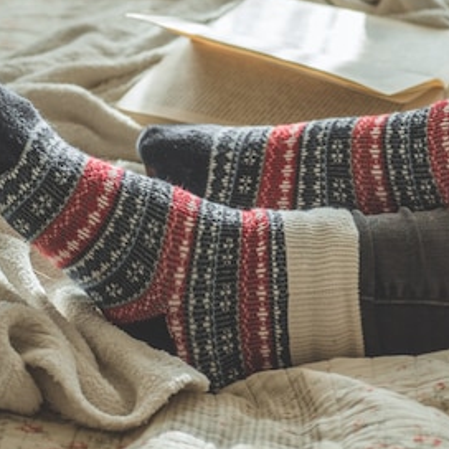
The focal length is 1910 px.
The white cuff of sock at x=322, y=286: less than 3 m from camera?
Yes.
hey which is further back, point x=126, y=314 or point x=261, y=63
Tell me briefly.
Point x=261, y=63 is farther.
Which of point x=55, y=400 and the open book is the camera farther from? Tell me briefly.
The farther one is the open book.
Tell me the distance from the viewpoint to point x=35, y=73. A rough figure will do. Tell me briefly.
It's roughly 1.6 m from the lens.
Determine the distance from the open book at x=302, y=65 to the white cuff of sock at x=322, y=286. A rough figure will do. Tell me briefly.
The distance is about 0.3 m.
